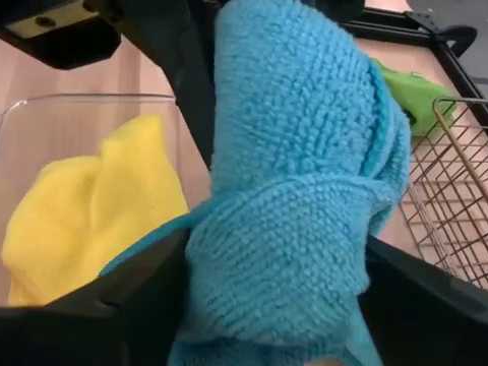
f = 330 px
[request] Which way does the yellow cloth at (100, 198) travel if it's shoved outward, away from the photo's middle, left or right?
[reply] left
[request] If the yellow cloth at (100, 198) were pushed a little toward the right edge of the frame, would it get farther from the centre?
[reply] no
